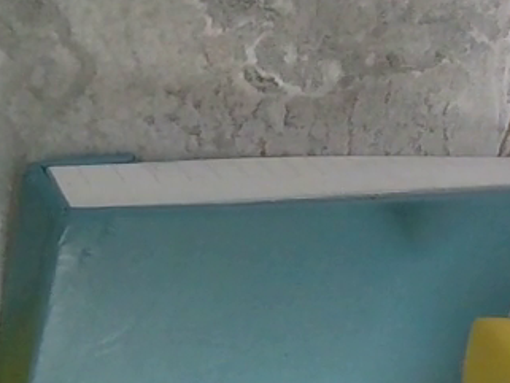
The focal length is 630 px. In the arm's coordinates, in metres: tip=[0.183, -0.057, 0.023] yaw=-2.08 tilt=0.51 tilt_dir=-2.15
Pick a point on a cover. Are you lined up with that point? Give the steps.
Cover: at (304, 340)
Going straight down, the gripper lands at: (219, 348)
Error right in the image ≈ 0.016 m
Error up in the image ≈ -0.007 m
Image right, in the arm's axes = (cos(yaw), sin(yaw)) = (cos(-2.08), sin(-2.08)) = (-0.487, -0.873)
Image up, in the arm's axes = (-sin(yaw), cos(yaw)) = (0.873, -0.487)
Move = error right * image right + error up * image up = 0.016 * (-0.487, -0.873) + (-0.007) * (0.873, -0.487) = (-0.014, -0.011) m
New position = tip + move = (0.183, -0.057) + (-0.014, -0.011) = (0.169, -0.068) m
Length of the move = sqrt((-0.014)^2 + (-0.011)^2) = 0.018 m
Lined up (within 0.02 m)? 0.018 < 0.02, so yes
